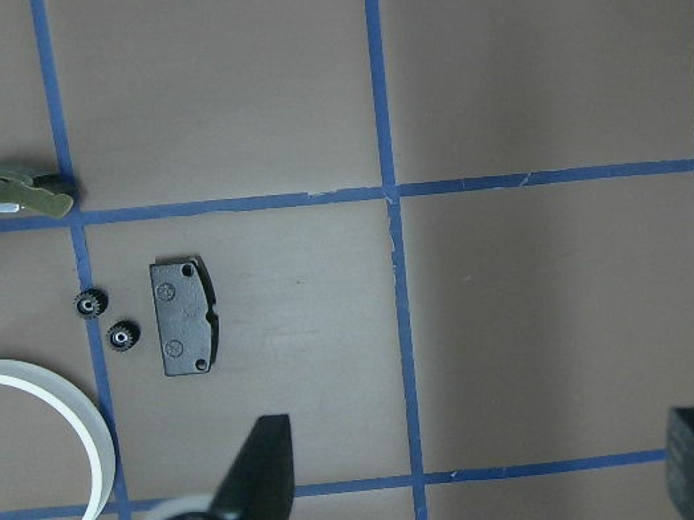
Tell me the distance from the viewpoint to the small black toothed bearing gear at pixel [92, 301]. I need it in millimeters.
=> About 463 mm.
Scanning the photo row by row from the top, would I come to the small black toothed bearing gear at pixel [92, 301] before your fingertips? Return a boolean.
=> True.
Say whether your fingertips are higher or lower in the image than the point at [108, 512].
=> Higher.
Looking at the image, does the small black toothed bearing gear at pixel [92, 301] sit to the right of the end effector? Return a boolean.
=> False
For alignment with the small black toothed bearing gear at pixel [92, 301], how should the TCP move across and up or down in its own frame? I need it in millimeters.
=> 267 mm left, 50 mm down.
